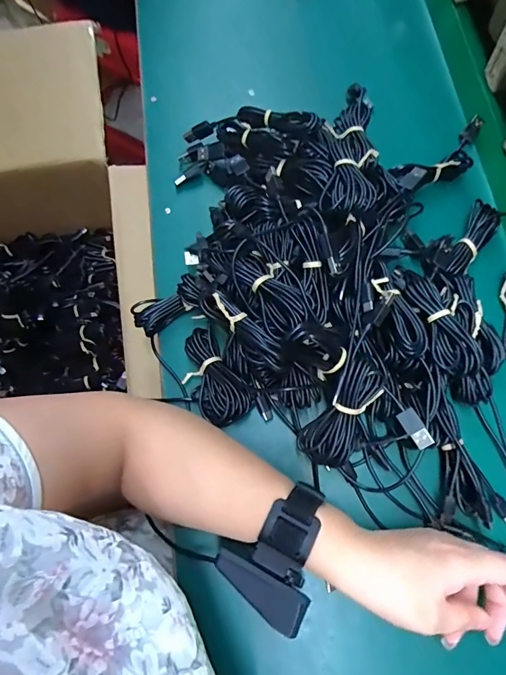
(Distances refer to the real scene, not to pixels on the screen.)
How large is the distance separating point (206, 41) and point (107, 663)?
2.789 feet

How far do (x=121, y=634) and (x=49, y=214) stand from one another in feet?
1.793

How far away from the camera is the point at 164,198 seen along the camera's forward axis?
1.441ft

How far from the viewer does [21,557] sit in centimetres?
18.4

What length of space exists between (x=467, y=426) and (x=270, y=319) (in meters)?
0.199

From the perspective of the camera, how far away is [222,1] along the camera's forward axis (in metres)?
0.672

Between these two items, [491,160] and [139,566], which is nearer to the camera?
[139,566]

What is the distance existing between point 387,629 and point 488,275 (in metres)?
0.321

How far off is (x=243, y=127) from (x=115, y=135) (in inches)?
35.98

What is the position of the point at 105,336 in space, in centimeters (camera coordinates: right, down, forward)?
(-20.3, -0.1, 57.2)

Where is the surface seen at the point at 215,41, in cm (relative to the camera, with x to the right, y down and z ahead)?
(-6.6, -52.7, 74.0)

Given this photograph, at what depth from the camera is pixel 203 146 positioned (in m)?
0.436

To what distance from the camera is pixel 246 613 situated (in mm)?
333

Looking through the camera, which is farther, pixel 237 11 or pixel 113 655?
pixel 237 11

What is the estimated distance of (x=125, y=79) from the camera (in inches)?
40.41

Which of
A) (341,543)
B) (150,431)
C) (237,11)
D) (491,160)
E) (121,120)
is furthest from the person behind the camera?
(121,120)

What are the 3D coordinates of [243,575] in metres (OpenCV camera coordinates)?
(-0.006, 0.170, 0.295)

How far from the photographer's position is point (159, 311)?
0.382 metres

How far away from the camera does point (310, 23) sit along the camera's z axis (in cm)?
58.6

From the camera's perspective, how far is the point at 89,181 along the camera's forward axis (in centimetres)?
52.1

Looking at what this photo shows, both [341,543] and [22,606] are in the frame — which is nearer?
[22,606]

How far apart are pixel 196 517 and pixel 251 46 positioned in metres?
0.852

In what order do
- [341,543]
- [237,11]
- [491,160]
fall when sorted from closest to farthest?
1. [341,543]
2. [491,160]
3. [237,11]
